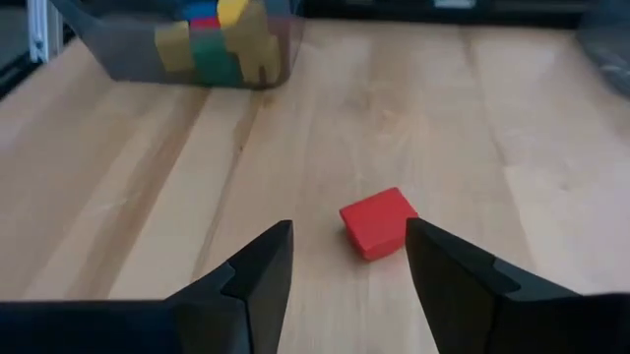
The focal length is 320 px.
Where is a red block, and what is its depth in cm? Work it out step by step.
Pixel: (375, 217)
Opposite edges: (349, 238), (414, 210)
Span in the image = sqrt((414 - 349)**2 + (238 - 210)**2) = 71 px
Actual span ~ 4.1 cm
Distance = focal length * actual span / span in the image = 320 * 4.1 / 71 = 18.5 cm
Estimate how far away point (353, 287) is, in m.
0.17
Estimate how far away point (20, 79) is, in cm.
30.5
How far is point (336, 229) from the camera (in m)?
0.20
